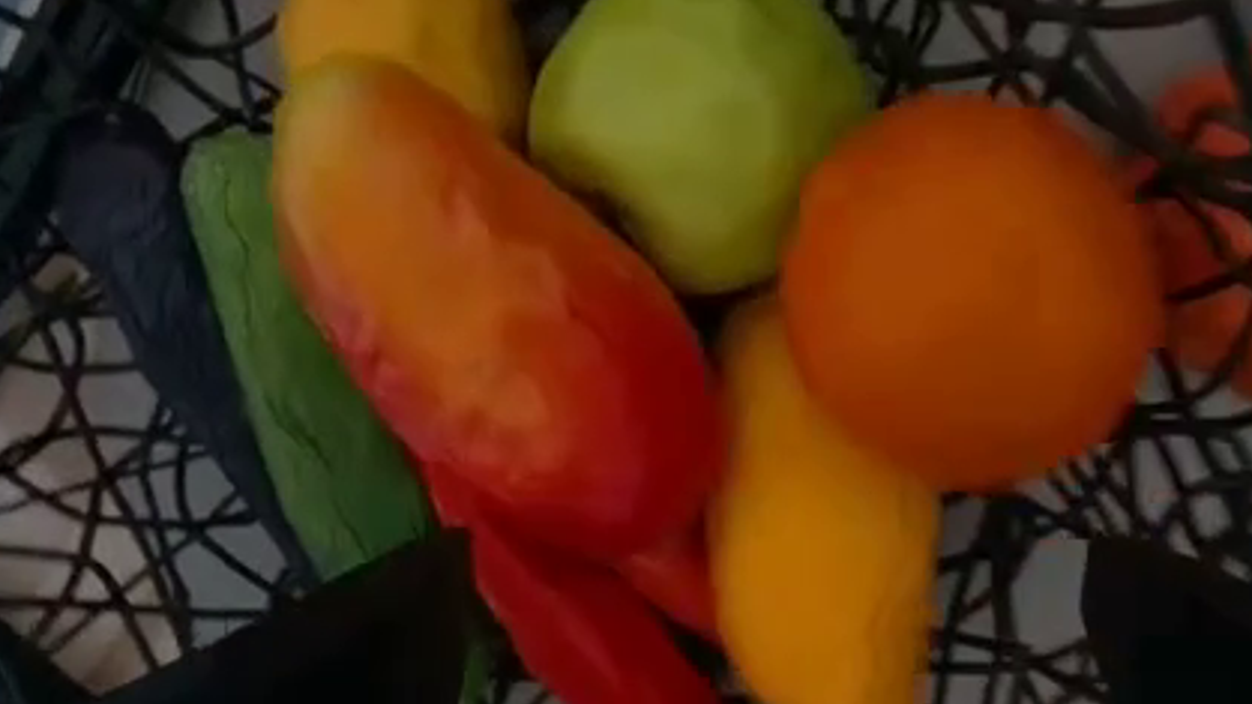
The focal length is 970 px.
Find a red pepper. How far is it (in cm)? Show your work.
Pixel: (600, 654)
Edge pixels: (521, 659), (625, 578)
Size in the image = sqrt((625 - 521)^2 + (659 - 578)^2) = 132 px
Actual size ≈ 3.3 cm
Distance = focal length * actual size / size in the image = 970 * 3.3 / 132 = 24.2 cm
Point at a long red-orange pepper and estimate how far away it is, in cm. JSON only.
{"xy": [495, 319], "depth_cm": 18.8}
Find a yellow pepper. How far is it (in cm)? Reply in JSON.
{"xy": [816, 564], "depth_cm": 21.4}
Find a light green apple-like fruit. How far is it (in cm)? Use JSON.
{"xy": [702, 112], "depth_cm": 19.3}
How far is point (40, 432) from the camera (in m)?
0.315
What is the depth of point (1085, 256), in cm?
16.7
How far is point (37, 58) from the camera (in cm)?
27.2
